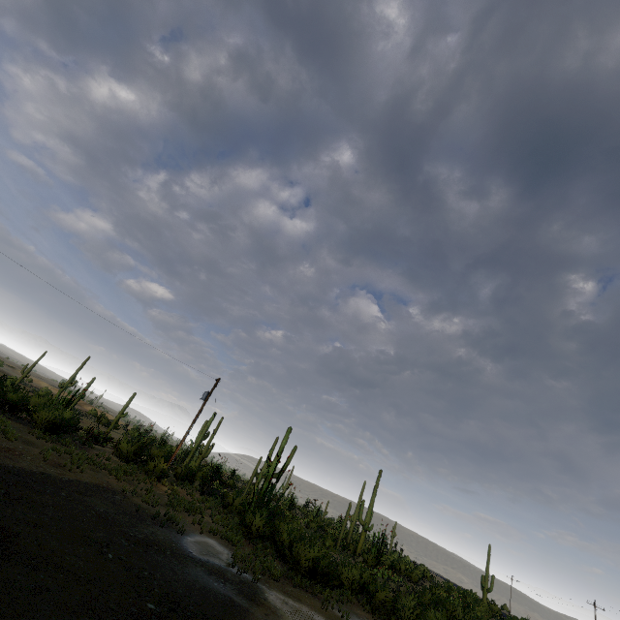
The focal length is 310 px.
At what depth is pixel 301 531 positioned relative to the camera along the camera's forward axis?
19.5 m

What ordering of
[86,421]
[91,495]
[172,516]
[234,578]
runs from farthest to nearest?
[86,421], [172,516], [91,495], [234,578]

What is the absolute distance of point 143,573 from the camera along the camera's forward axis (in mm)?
7742

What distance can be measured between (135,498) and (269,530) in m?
8.03

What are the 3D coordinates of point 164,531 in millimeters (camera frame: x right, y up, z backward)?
(-5684, -8630, -12086)

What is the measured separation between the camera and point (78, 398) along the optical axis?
3856 centimetres

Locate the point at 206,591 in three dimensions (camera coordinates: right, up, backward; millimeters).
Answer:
(-2852, -7780, -8570)

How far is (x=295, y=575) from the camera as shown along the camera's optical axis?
14430 mm

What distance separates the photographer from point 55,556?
6.48 m

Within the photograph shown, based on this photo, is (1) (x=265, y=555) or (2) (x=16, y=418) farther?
(2) (x=16, y=418)

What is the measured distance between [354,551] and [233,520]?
25.6 metres

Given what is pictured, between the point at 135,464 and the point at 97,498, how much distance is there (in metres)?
11.5

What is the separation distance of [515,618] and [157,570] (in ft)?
161

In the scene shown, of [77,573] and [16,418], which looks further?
[16,418]

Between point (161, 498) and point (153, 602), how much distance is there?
12880 mm

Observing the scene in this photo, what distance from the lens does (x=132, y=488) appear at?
1658 centimetres

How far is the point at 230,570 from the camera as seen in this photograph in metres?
11.5

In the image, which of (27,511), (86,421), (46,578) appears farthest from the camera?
(86,421)

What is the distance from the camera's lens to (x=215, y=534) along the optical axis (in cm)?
1583

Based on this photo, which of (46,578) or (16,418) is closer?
(46,578)

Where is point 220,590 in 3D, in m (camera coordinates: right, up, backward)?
(-2.64, -8.26, -9.13)

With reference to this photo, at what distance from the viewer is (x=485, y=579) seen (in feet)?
132

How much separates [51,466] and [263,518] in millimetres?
11616
